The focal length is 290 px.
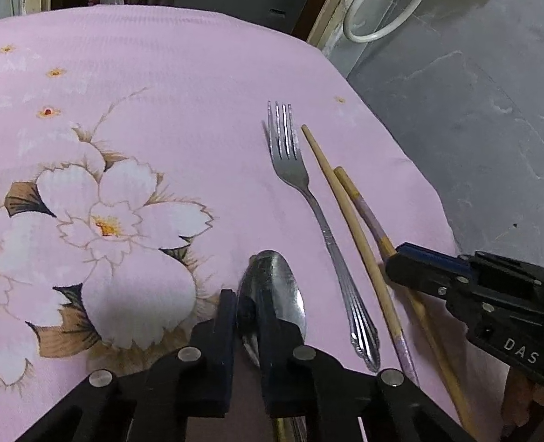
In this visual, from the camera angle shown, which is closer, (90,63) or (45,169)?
(45,169)

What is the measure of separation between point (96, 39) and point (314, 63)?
0.814 ft

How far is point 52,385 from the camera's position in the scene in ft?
0.242

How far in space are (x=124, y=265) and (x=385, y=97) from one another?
751 mm

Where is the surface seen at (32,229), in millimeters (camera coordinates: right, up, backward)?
(-112, -3, -101)

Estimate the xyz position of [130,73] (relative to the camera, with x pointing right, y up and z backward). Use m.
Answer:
(-0.103, 0.112, -0.176)

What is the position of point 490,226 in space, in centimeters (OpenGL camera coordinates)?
(46.0, -1.0, -47.2)

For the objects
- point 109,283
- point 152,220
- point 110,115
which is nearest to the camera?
point 109,283

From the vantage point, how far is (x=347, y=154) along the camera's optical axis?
0.228 metres

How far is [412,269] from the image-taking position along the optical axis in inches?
6.00

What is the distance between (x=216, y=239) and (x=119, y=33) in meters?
0.218

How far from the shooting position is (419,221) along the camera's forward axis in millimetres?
218

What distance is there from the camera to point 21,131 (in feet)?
0.387

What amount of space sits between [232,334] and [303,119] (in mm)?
191

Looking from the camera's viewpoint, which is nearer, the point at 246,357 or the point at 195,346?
the point at 195,346

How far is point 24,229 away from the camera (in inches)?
3.88

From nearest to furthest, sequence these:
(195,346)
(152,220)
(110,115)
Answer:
(195,346)
(152,220)
(110,115)

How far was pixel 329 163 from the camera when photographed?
211 mm

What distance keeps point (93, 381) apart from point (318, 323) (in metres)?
0.107

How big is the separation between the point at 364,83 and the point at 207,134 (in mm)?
710

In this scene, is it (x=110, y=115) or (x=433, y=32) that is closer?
(x=110, y=115)

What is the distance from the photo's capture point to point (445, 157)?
1.813ft

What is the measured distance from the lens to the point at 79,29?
0.576 ft
